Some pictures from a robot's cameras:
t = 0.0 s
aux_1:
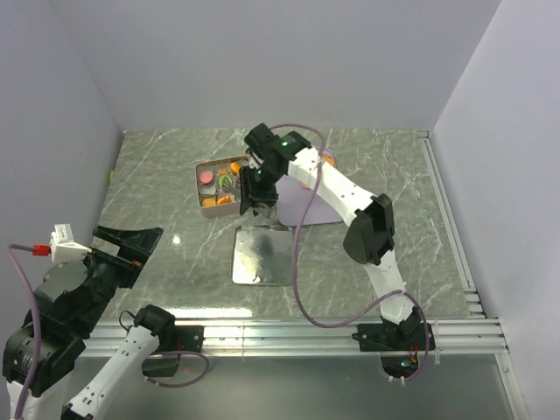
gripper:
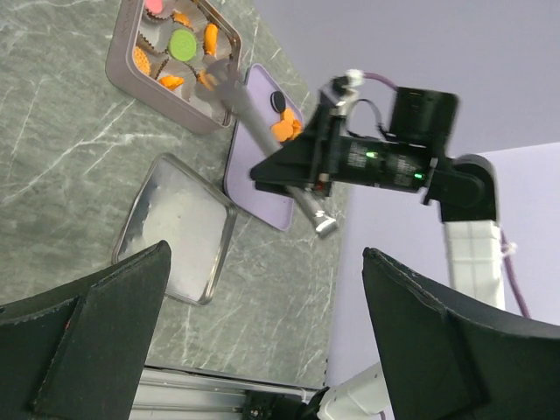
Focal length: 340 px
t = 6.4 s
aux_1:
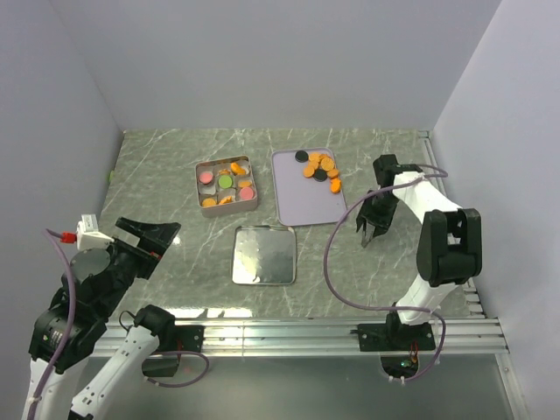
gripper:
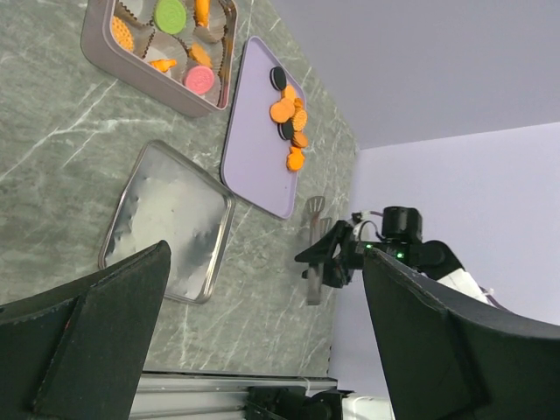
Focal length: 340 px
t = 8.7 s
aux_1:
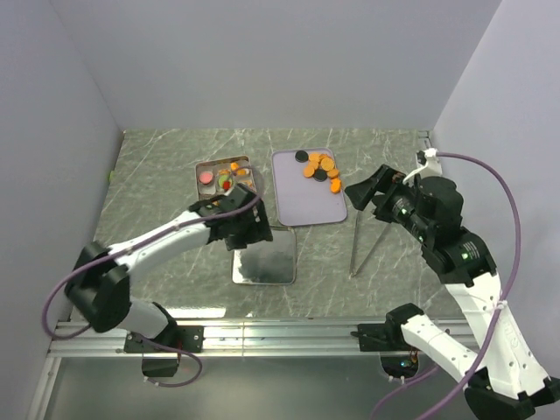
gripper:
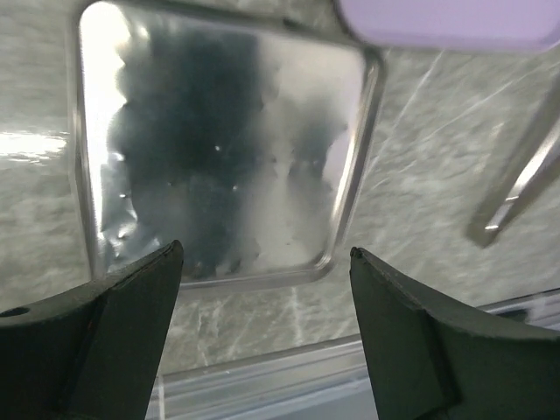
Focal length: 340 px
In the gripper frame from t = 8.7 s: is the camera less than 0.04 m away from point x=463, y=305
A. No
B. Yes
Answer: A. No
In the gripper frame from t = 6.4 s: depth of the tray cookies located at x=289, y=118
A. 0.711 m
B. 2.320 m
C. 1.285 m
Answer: A. 0.711 m
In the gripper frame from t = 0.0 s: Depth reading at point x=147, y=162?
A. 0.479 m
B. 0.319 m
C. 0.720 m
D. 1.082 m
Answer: A. 0.479 m
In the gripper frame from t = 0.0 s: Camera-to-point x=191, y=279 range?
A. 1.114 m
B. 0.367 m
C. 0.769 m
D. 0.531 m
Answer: D. 0.531 m
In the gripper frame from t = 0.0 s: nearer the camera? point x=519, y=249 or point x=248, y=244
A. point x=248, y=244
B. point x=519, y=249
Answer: A. point x=248, y=244
